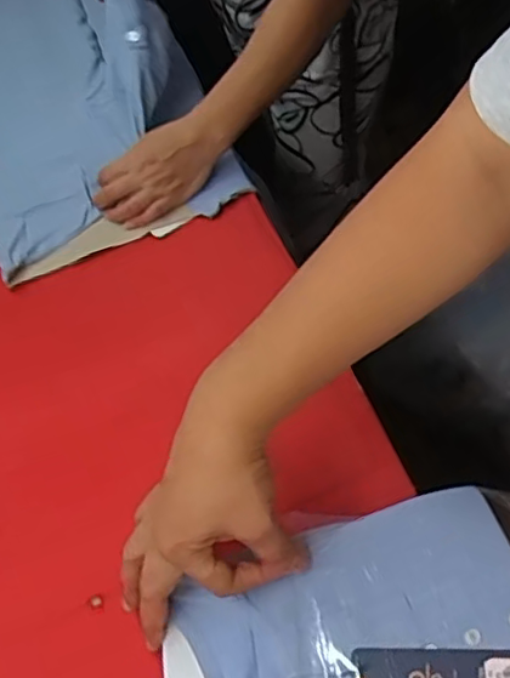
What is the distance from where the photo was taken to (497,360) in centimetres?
111.1

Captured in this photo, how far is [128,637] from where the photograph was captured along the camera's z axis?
540 mm

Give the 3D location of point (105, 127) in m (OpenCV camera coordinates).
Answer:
(-0.171, -0.248, 0.856)

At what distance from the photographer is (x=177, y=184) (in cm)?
78.2

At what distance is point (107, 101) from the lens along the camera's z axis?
87.5 cm

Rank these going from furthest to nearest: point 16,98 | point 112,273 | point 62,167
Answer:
point 16,98 → point 62,167 → point 112,273

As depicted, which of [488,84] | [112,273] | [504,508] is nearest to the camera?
[488,84]

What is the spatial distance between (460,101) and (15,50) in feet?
2.639

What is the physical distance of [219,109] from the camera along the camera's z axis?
0.771 meters

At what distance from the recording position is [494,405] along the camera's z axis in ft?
4.318

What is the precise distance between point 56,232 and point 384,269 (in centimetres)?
48.2

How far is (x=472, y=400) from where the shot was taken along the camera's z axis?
132.7 centimetres

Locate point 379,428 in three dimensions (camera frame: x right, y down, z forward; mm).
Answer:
(108, 76, 596)

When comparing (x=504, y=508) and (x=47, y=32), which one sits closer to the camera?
(x=504, y=508)

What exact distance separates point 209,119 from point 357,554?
0.491m

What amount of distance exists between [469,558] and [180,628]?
20.8 cm

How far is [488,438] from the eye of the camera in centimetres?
133.6

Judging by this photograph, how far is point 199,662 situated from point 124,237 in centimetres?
44.5

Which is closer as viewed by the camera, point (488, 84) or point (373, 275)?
point (488, 84)

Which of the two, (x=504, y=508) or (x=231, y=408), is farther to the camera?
(x=504, y=508)

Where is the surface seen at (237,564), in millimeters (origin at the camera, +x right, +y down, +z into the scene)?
(-10, 154, 496)

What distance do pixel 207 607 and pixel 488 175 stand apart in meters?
0.348

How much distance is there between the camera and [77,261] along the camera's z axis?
772 mm
